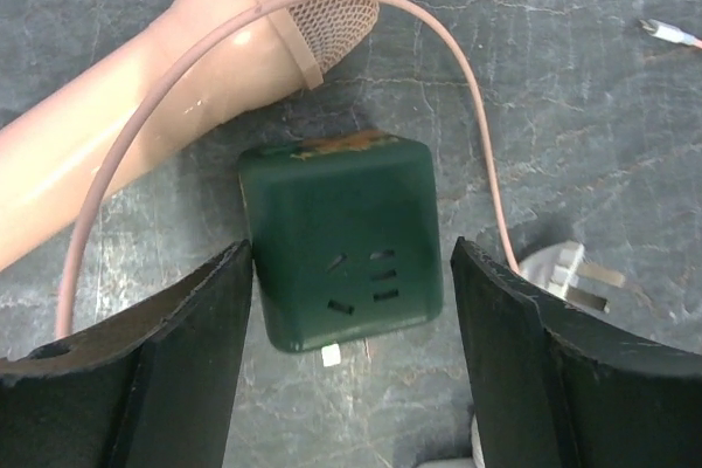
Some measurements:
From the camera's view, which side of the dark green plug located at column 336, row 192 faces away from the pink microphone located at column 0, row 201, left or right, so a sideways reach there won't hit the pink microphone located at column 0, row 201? right
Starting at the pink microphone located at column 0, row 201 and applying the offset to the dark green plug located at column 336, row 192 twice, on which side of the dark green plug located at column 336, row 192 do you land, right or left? right
